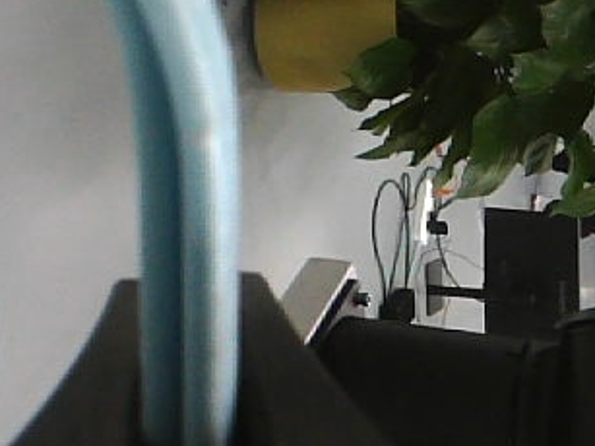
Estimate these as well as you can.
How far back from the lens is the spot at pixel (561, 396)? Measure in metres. 0.396 m
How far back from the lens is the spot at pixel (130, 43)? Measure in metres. 0.081 m
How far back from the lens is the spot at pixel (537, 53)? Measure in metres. 1.315 m
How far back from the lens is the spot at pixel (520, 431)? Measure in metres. 0.390 m
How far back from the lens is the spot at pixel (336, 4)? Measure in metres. 1.558 m
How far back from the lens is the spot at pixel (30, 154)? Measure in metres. 1.208 m
